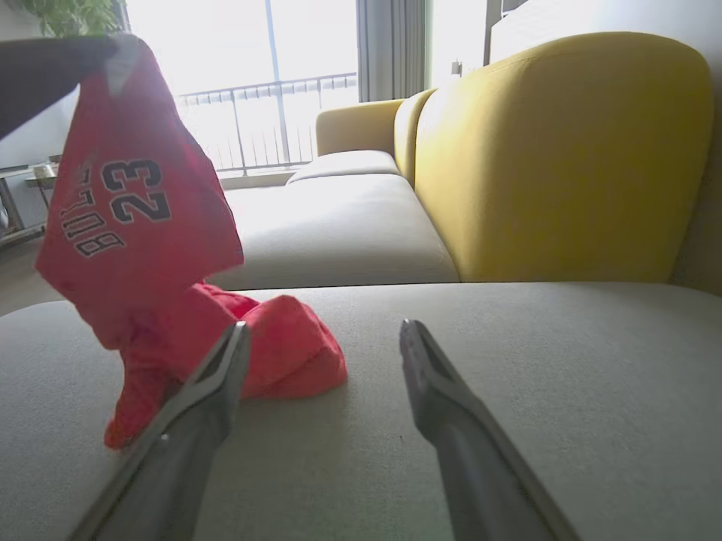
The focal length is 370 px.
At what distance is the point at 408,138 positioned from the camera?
5.884 ft

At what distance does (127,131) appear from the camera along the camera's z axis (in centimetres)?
18.4

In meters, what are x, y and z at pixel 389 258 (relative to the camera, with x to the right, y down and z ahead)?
(0.054, -0.023, 0.725)

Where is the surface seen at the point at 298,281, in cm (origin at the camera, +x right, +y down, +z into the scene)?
(-11.9, 2.1, 70.3)

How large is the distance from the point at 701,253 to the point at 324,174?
1508 mm

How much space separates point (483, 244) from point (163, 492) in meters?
0.669

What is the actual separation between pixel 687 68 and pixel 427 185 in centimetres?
71.6

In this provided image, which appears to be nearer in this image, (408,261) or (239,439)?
(239,439)

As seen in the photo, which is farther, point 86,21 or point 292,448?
point 86,21

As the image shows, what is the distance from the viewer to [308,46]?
3734mm

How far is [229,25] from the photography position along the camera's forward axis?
365.5cm

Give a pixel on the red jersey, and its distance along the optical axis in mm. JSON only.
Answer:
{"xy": [138, 210], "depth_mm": 198}

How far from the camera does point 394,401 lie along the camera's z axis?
0.293 m

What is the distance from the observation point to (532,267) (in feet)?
2.111

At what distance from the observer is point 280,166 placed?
4107 millimetres

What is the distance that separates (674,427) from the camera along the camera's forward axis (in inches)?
10.57

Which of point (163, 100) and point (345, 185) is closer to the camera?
point (163, 100)

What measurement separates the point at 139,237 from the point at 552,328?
1.251 ft

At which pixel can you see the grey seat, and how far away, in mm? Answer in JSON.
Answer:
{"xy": [589, 390], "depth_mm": 305}
